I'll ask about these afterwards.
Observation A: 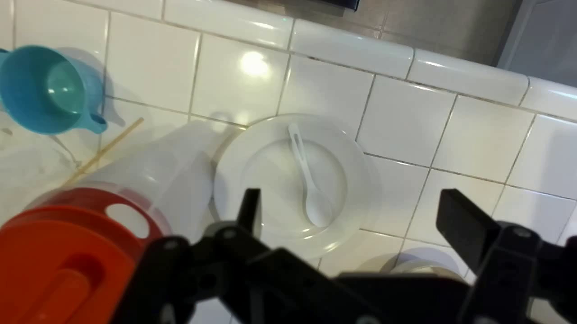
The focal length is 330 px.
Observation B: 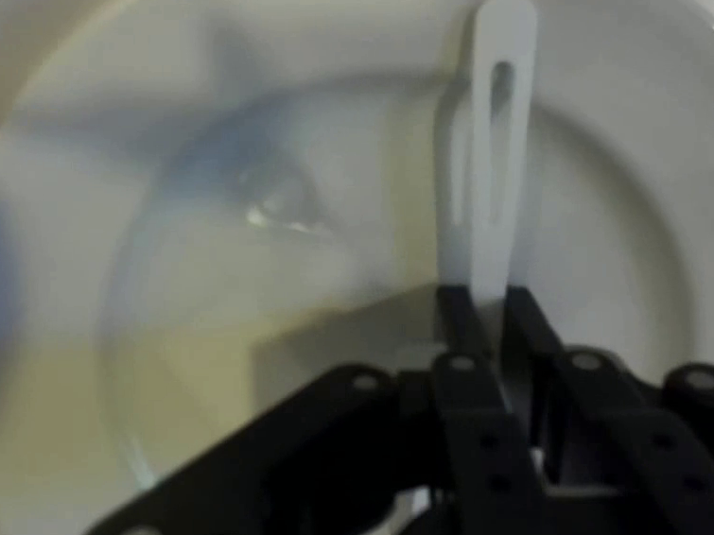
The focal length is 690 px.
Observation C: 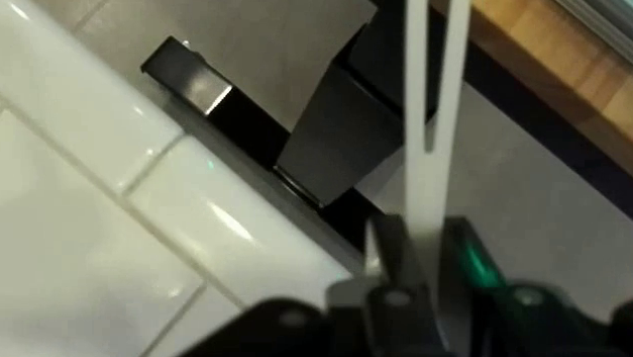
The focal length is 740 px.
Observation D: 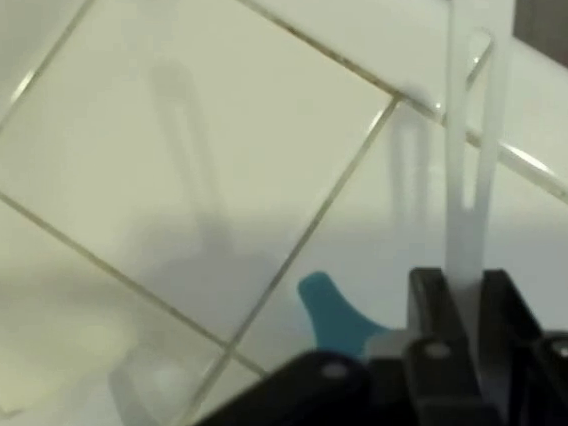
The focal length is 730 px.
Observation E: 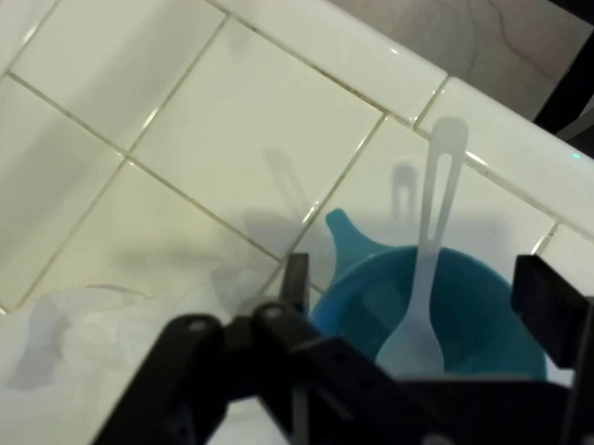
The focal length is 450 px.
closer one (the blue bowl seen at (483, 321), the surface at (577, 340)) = the surface at (577, 340)
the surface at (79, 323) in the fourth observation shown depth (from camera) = 25.5 centimetres
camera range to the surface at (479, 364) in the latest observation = 20.6 centimetres
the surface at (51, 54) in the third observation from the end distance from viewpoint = 31.1 centimetres
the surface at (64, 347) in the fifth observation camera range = 25.2 centimetres
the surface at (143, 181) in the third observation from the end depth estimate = 30.8 centimetres
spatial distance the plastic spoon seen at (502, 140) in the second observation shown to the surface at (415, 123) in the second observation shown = 2.1 centimetres
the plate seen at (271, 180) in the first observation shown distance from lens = 45.4 centimetres
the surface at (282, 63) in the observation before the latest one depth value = 26.0 centimetres
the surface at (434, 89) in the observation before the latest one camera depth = 25.2 centimetres
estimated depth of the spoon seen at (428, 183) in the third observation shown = 16.8 centimetres
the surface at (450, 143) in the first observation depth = 44.5 centimetres
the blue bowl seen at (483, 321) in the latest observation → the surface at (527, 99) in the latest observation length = 116.6 centimetres
